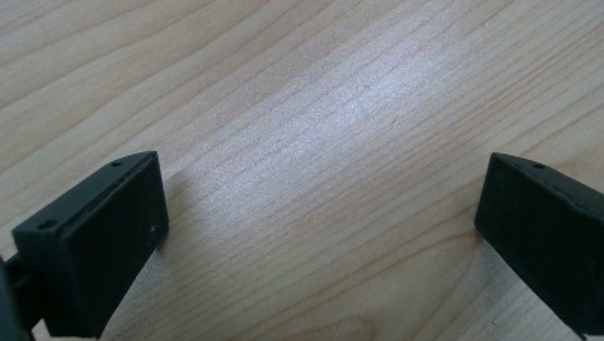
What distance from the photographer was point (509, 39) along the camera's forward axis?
4.51 inches

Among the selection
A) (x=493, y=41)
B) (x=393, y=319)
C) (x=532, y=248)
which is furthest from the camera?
(x=493, y=41)

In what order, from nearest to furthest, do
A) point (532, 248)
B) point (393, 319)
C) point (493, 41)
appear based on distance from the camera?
1. point (532, 248)
2. point (393, 319)
3. point (493, 41)

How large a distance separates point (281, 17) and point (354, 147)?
0.05 meters

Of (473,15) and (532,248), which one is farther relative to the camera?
(473,15)

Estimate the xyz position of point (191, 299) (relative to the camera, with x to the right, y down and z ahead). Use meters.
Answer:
(-0.032, 0.037, 0.093)

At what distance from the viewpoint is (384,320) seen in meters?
0.09

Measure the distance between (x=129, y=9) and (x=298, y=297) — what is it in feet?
0.36

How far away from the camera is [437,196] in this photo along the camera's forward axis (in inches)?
4.01

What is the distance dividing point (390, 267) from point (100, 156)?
0.10 metres

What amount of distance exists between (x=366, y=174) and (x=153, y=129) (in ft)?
0.23

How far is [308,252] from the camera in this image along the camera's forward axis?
0.10m

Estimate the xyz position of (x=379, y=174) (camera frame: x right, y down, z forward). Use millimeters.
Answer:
(24, 1, 103)

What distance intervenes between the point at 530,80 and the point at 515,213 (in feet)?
0.20

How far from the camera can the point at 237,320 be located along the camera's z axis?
3.63 inches

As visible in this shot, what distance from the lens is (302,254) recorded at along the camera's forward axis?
0.10 m

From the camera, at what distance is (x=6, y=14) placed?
109 millimetres

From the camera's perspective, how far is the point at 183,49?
10.9 cm

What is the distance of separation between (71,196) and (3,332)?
2.6 cm

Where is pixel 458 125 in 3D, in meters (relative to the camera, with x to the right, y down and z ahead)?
(0.051, -0.015, 0.107)

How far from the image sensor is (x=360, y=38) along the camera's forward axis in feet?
0.37

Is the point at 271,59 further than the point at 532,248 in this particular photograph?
Yes

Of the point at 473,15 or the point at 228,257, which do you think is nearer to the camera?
the point at 228,257
